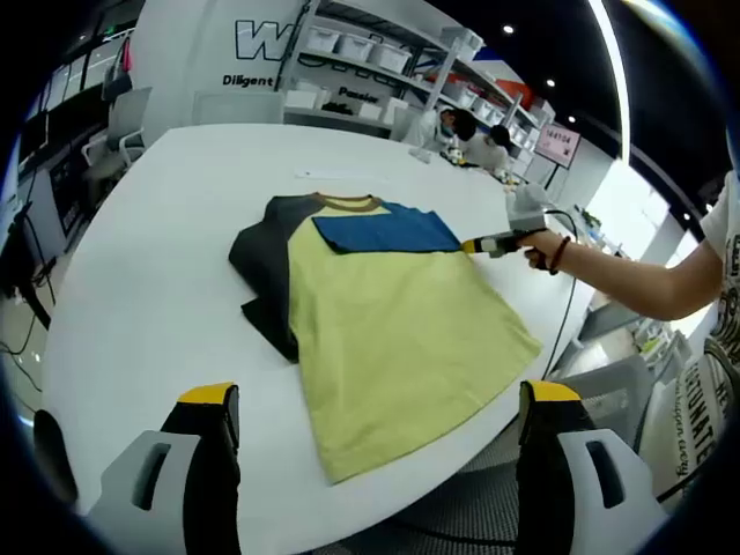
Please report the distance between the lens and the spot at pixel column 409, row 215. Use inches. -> 19.2in
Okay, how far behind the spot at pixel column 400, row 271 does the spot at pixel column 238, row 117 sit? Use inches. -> 17.6in
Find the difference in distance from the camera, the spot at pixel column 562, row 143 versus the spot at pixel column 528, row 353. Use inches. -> 42.9in
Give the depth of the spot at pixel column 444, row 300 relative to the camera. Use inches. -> 13.1in
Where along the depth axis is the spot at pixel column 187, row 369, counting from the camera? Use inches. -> 6.3in
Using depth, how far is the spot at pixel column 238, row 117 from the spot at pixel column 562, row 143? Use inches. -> 91.8in
